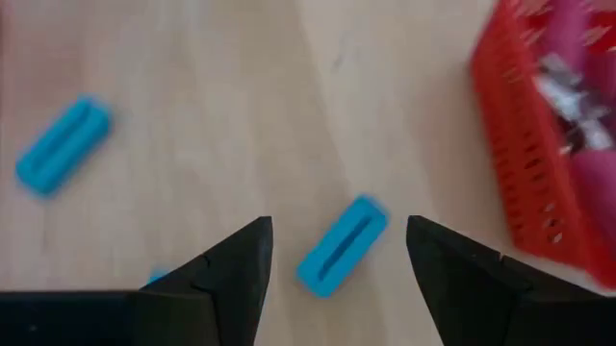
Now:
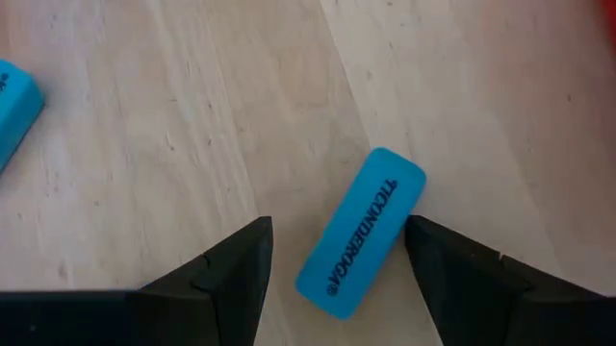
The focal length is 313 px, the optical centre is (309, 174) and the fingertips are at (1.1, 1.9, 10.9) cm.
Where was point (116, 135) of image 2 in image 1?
[165, 160]
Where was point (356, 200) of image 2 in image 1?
[341, 225]
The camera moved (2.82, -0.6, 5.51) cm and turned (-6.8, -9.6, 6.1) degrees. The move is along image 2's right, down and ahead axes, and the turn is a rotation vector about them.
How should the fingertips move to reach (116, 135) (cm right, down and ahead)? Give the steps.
Same point in image 1: (165, 160)
Lens distortion: small
Without the rotation = (165, 160) rotated by (6.8, 9.6, -6.1) degrees = (221, 136)
Parallax in x = 221 - 116 = 105 px
Pixels from centre = 221 - 309 = -88 px
Depth = (focal length × move right - pixels from centre × move ahead) / parallax = (313 × 2.82 - (-88) × 5.51) / 105 = (882.66 - (-484.88)) / 105 = 1367.54 / 105 = 13.0 cm
Right of the camera = (x - centre x) × depth / focal length = (116 - 309) × 13.0 / 313 = -8.0 cm
Down from the camera = (y - centre y) × depth / focal length = (135 - 174) × 13.0 / 313 = -1.6 cm
Offset = (right, down, depth) - fingertips = (-8.0, -1.6, 13.0) - (1.1, 1.9, 10.9) = (-9.1, -3.5, 2.1) cm
Would closing now pinch that exact spot? no
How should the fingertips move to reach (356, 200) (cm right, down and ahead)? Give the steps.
Same point in image 1: (341, 225)
Lens distortion: small
Without the rotation = (341, 225) rotated by (6.8, 9.6, -6.1) degrees = (398, 182)
Parallax in x = 398 - 356 = 42 px
Pixels from centre = 398 - 309 = 89 px
Depth = (focal length × move right - pixels from centre × move ahead) / parallax = (313 × 2.82 - 89 × 5.51) / 42 = (882.66 - 490.39) / 42 = 392.27 / 42 = 9.3 cm
Right of the camera = (x - centre x) × depth / focal length = (356 - 309) × 9.3 / 313 = 1.4 cm
Down from the camera = (y - centre y) × depth / focal length = (200 - 174) × 9.3 / 313 = 0.8 cm
Offset = (right, down, depth) - fingertips = (1.4, 0.8, 9.3) - (1.1, 1.9, 10.9) = (0.3, -1.1, -1.6) cm
Would closing now pinch that exact spot? maybe
